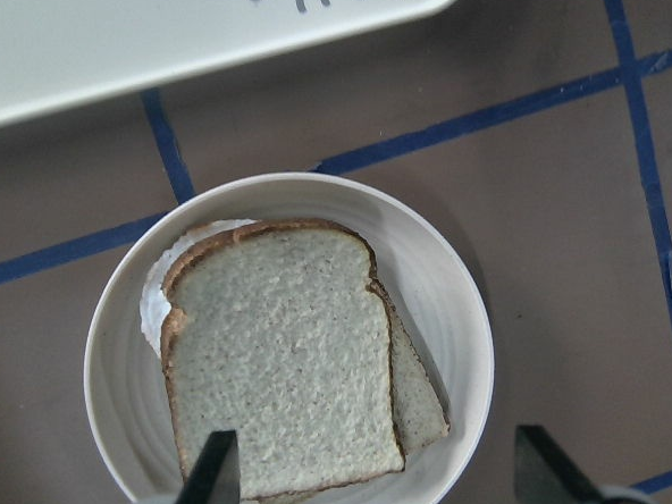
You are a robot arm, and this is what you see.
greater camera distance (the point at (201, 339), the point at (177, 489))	point at (177, 489)
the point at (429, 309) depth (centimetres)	27.6
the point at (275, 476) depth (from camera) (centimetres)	24.9
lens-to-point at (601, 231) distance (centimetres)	29.1
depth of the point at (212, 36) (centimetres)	25.6
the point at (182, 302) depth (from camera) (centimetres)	22.6
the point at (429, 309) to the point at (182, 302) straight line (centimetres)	12.6
